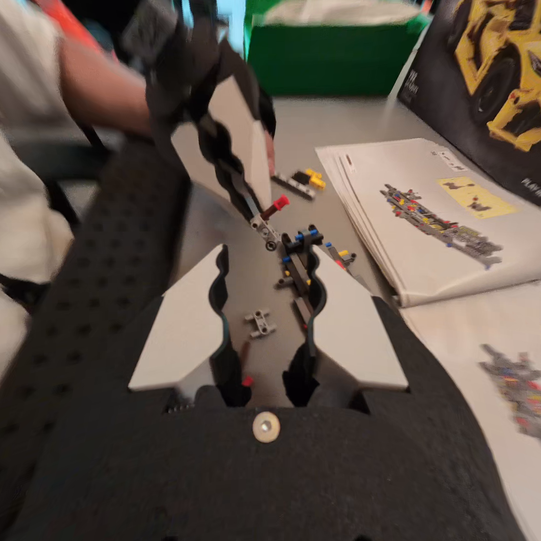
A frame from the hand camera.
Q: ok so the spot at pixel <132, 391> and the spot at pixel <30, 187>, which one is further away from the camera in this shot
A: The spot at pixel <30, 187>.
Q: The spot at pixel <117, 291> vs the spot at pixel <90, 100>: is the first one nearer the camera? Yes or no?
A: Yes.
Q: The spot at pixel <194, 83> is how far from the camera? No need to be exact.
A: About 16 cm.
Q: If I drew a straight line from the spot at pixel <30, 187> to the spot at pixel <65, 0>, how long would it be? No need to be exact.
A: About 21 cm.
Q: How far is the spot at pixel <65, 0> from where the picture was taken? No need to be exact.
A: About 12 cm.
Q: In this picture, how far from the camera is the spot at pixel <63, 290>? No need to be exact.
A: About 20 cm.
